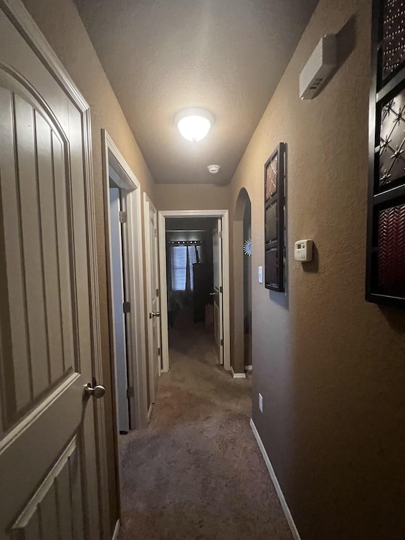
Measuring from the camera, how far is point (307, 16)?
3.47 feet

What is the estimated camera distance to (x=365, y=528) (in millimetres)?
752

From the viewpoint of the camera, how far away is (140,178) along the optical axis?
7.04ft

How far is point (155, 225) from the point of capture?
9.64 feet

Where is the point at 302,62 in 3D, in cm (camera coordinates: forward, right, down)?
(115, 44, -92)

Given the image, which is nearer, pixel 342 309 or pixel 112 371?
pixel 342 309

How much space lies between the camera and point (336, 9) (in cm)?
91

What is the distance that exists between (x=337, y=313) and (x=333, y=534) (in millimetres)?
842

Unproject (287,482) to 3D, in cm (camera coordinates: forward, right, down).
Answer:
(132, 46, 118)

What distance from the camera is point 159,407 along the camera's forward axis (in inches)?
94.3

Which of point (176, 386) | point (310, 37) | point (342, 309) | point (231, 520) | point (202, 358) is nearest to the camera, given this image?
point (342, 309)

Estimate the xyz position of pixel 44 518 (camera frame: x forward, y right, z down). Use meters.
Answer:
(0.66, -0.45, 0.71)

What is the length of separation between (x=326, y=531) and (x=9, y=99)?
176cm

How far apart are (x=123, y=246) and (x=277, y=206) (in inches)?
47.4

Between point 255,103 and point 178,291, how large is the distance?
16.3 ft

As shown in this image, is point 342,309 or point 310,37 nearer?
point 342,309

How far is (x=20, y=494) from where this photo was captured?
572 mm

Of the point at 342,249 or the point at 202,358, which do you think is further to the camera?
the point at 202,358

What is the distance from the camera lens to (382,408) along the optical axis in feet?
2.31

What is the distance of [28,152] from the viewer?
2.14 feet

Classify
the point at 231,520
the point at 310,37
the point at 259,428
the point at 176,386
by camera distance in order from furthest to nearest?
the point at 176,386 → the point at 259,428 → the point at 231,520 → the point at 310,37

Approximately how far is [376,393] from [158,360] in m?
2.51

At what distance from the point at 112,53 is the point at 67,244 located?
0.98 meters
